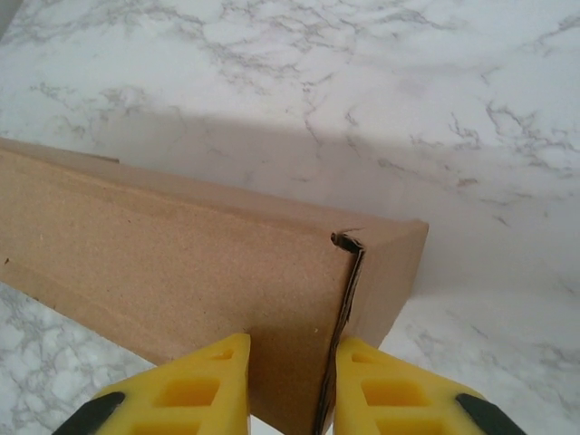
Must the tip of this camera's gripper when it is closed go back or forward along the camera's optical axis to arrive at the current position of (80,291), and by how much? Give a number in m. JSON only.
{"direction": "forward", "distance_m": 0.030}

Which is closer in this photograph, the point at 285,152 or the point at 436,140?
the point at 436,140

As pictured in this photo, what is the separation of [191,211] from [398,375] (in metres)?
0.063

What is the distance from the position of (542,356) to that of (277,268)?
19.1 cm

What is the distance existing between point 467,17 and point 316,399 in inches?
12.38

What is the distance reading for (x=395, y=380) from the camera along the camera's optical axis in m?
0.070

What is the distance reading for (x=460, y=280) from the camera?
8.72 inches

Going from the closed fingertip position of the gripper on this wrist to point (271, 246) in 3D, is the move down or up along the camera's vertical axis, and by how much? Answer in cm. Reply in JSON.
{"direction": "up", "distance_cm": 3.0}

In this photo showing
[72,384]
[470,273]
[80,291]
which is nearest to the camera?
[80,291]

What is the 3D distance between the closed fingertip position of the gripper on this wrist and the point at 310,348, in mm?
14

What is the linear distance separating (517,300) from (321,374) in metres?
0.179

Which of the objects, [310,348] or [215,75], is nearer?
[310,348]

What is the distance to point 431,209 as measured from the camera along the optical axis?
242 millimetres

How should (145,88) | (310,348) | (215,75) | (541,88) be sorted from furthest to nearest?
(145,88) → (215,75) → (541,88) → (310,348)

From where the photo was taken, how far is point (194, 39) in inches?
15.32

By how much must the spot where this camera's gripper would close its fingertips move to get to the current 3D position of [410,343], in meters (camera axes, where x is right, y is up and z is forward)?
(0.074, -0.040, 0.126)

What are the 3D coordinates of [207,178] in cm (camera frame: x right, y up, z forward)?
(-7.4, 3.7, 31.8)

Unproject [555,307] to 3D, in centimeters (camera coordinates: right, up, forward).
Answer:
(15.0, -4.9, 20.0)

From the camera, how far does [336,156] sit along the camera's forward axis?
0.281 metres

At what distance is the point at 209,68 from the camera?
1.198 feet

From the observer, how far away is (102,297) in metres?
0.117

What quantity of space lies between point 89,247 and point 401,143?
221mm

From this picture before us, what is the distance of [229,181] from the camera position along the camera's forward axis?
0.308 m

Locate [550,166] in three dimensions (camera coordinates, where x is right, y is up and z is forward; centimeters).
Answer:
(16.6, 3.5, 22.5)

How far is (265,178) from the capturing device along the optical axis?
0.297 m

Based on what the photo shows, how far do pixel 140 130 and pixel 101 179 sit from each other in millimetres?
289

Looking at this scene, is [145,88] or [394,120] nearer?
[394,120]
